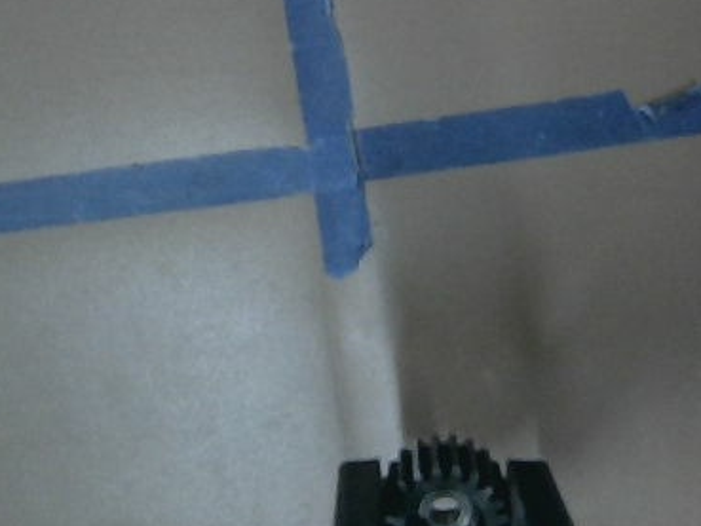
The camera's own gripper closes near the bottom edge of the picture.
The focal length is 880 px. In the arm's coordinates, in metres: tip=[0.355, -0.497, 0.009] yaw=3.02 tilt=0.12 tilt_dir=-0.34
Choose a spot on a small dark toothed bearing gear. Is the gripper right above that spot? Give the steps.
Small dark toothed bearing gear: pixel (443, 492)
Where the gripper would land: (443, 517)
Gap right in the picture ≈ 0.001 m
Gap up in the picture ≈ 0.011 m
Picture right, in the arm's axes = (cos(yaw), sin(yaw)) = (cos(3.02), sin(3.02)) = (-0.993, 0.121)
Picture up, in the arm's axes = (-sin(yaw), cos(yaw)) = (-0.121, -0.993)
Move = gap right · picture right + gap up · picture up = 0.001 · (-0.993, 0.121) + 0.011 · (-0.121, -0.993) = (-0.002, -0.011) m
Goal = tip + move = (0.355, -0.497) + (-0.002, -0.011) = (0.353, -0.508) m
Length of the move = √((-0.002)² + (-0.011)²) = 0.011 m
Lined up (within 0.02 m)? 0.011 < 0.02, so yes
